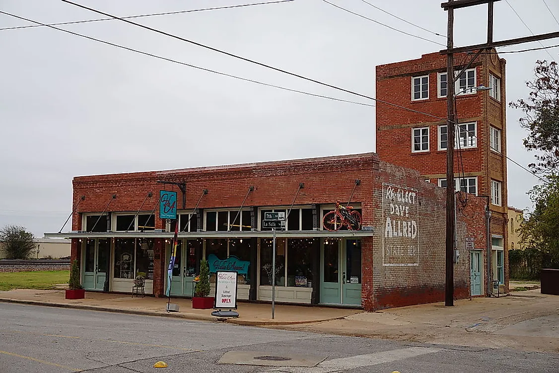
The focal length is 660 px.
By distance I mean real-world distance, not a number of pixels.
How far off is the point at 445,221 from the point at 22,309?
16412mm

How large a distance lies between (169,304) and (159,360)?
11192mm

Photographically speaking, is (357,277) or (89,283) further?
(89,283)

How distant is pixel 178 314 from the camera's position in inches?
819

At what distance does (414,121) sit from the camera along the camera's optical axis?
34719 millimetres

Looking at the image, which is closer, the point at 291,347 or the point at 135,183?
the point at 291,347

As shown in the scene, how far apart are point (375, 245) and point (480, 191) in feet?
42.7

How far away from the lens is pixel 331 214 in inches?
888

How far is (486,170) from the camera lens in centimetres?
3278

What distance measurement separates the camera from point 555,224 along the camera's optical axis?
1350 inches

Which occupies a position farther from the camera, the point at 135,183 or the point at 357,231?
the point at 135,183

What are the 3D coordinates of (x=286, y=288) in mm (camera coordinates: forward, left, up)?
(23656, -240, -3648)

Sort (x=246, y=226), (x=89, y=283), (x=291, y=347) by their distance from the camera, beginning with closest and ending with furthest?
(x=291, y=347)
(x=246, y=226)
(x=89, y=283)

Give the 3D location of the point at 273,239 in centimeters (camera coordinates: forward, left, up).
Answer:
(2200, 21, -175)

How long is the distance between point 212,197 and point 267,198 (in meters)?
2.54

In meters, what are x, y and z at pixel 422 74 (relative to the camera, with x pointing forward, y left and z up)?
(34.69, -7.53, 5.87)

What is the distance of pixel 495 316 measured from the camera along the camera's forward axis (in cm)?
2131

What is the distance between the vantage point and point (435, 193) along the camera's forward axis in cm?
2639

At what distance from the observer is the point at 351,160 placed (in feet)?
72.9

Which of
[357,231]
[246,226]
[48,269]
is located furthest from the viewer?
[48,269]

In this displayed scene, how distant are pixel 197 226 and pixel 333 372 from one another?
16037mm

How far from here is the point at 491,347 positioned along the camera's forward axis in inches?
575

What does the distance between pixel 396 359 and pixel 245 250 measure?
522 inches
